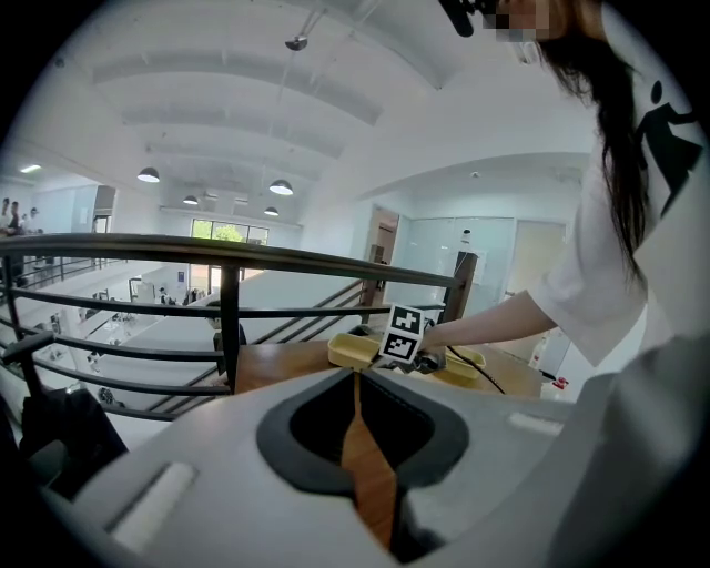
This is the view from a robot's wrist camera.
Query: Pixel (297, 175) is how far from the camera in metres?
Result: I'd estimate 4.0 m.
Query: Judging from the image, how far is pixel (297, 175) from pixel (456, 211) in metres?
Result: They're about 4.0 m apart.
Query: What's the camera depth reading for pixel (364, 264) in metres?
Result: I'd say 0.7 m.
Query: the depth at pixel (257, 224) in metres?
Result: About 4.9 m from the camera.
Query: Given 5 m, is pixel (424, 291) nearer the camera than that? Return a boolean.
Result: True
